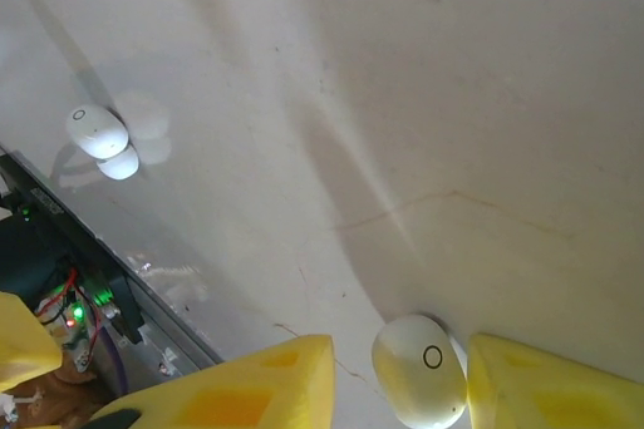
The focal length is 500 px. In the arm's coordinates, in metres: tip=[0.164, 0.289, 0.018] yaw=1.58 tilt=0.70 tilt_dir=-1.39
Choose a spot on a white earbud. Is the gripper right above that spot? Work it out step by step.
White earbud: at (94, 128)
Where the gripper would land: (402, 358)
Error right in the image ≈ -0.129 m
Error up in the image ≈ 0.007 m
Image right, in the arm's axes = (cos(yaw), sin(yaw)) = (cos(1.58), sin(1.58)) = (-0.009, 1.000)
Image up, in the arm's axes = (-sin(yaw), cos(yaw)) = (-1.000, -0.009)
Move = error right * image right + error up * image up = -0.129 * (-0.009, 1.000) + 0.007 * (-1.000, -0.009) = (-0.006, -0.129) m
Goal = tip + move = (0.164, 0.289) + (-0.006, -0.129) = (0.158, 0.160) m
Distance to move = sqrt((-0.006)^2 + (-0.129)^2) = 0.129 m
Lined up (within 0.02 m)? 0.129 >= 0.02, so no
